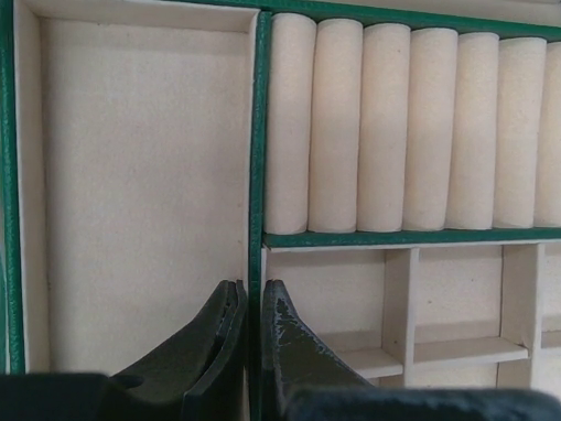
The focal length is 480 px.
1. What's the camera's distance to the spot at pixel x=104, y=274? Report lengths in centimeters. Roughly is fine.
Roughly 14cm.
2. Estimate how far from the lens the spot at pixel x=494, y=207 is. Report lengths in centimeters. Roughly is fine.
Estimated at 16cm.
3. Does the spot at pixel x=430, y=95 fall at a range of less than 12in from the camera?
Yes.
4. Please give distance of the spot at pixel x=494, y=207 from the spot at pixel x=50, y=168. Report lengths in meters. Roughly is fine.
0.14m or so.
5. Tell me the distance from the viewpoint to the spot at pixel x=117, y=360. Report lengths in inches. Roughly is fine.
Estimated at 6in.
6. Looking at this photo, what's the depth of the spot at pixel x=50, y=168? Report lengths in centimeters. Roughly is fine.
14cm.
